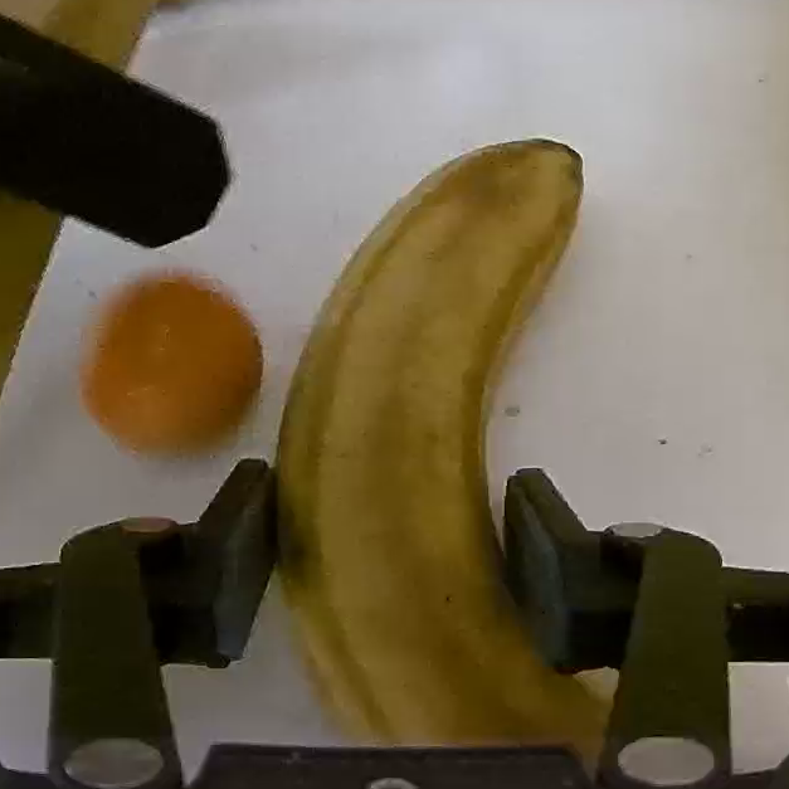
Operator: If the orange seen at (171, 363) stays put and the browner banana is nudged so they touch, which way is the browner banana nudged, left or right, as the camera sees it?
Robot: Left.
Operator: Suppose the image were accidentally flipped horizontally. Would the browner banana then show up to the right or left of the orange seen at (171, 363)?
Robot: Left.
